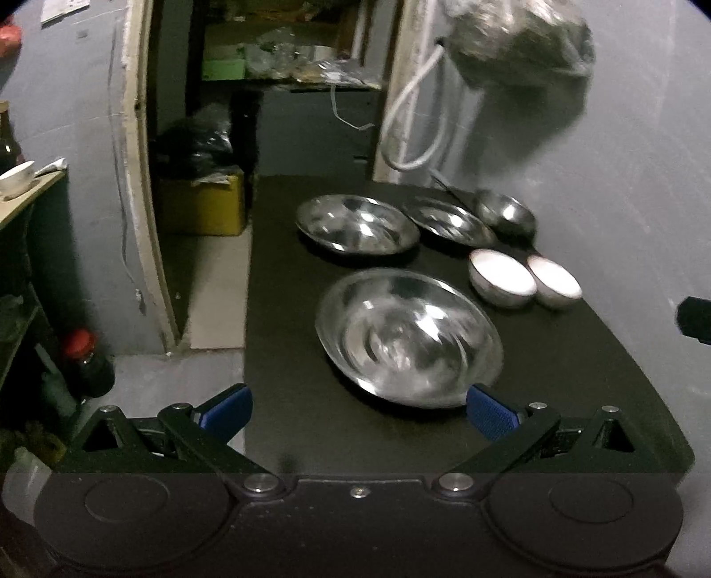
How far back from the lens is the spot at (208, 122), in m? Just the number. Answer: 1.452
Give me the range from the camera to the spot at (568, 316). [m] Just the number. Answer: 0.398
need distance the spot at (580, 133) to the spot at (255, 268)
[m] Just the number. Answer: 0.545
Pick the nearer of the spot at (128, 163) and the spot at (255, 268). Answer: spot at (255, 268)
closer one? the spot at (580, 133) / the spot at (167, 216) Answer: spot at (580, 133)
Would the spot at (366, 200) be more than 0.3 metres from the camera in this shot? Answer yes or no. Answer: yes
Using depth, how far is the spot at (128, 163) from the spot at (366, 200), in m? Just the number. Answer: 0.712
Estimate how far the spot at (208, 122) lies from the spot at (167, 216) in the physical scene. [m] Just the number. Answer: 0.562
